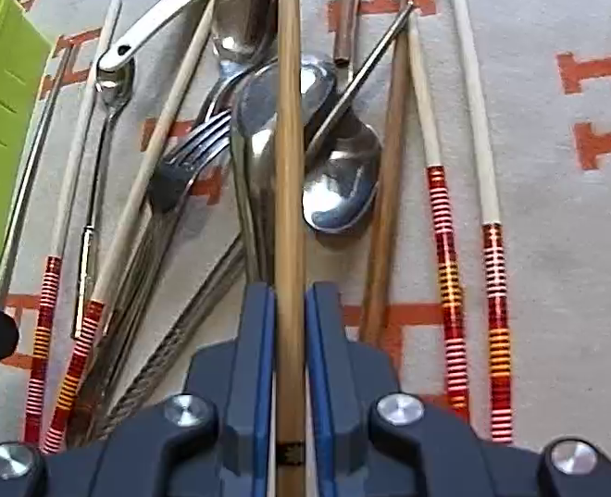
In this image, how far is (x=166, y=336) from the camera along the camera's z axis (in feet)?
0.674

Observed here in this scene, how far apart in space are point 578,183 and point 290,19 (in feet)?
0.331

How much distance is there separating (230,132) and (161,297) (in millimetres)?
68

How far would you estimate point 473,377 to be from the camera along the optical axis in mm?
159

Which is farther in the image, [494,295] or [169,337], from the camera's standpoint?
[169,337]

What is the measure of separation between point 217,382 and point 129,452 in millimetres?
23

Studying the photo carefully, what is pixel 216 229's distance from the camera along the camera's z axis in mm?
210

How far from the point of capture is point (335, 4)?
21.8cm

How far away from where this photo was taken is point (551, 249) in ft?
0.526

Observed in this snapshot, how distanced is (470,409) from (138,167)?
0.542 feet

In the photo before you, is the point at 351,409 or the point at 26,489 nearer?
the point at 26,489

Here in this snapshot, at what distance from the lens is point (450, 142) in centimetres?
18.3

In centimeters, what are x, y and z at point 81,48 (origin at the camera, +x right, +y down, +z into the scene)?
(-12.4, -10.7, 28.1)

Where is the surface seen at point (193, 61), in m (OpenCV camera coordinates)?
(-0.050, -0.082, 0.238)

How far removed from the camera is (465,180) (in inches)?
6.99

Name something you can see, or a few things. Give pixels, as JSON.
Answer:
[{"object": "bamboo chopstick", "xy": [287, 89]}]

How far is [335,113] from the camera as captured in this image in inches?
7.48

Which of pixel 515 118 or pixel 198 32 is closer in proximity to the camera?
pixel 515 118
